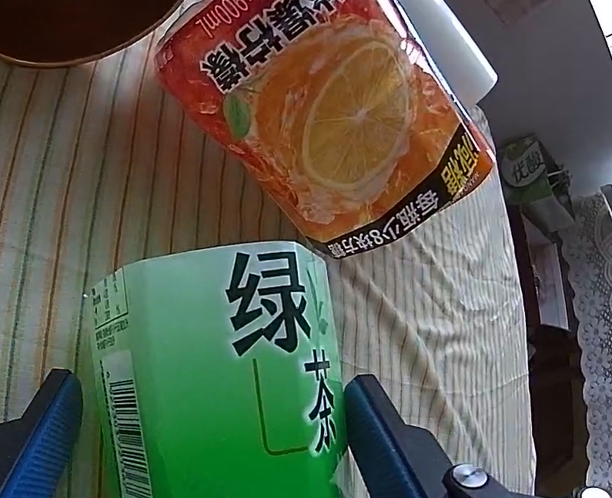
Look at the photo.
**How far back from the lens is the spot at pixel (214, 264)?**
About 9.5 cm.

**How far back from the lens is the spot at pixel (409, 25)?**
About 15.3 cm.

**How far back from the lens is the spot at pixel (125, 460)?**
About 9.0 cm.

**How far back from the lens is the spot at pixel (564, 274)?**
About 101.2 cm.

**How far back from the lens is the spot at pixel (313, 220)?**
About 16.4 cm.

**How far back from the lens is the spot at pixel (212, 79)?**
About 13.1 cm.

